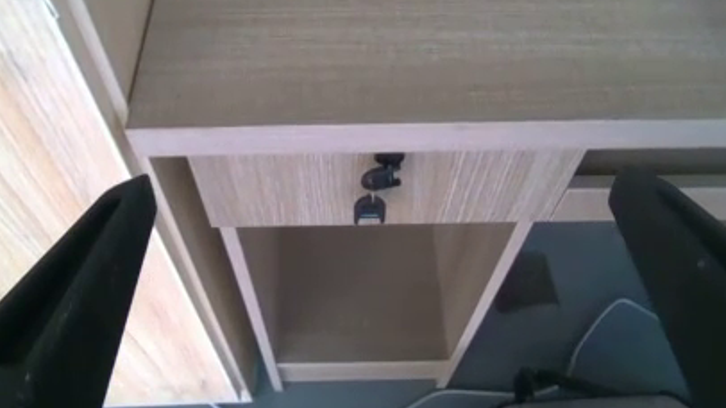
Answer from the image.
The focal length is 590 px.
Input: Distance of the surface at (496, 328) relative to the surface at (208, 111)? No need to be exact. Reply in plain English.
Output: The 3D distance between the surface at (208, 111) and the surface at (496, 328) comes to 815 mm.
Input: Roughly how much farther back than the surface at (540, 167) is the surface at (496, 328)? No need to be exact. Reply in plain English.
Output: The extra depth of the surface at (496, 328) over the surface at (540, 167) is 605 mm.
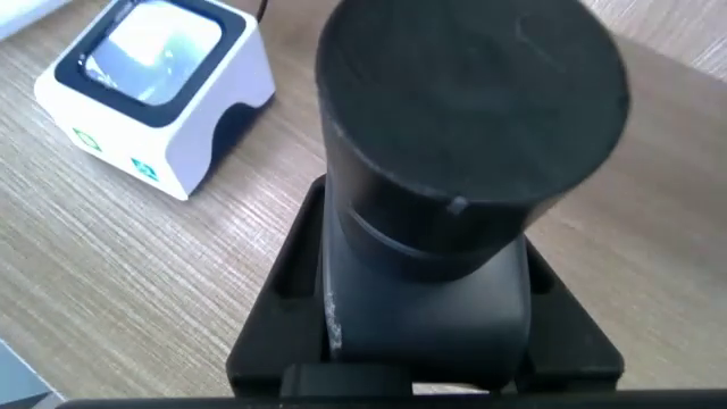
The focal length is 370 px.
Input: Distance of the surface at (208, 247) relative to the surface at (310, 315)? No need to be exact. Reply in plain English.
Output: The 3D distance between the surface at (310, 315) and the surface at (208, 247) comes to 178 mm.
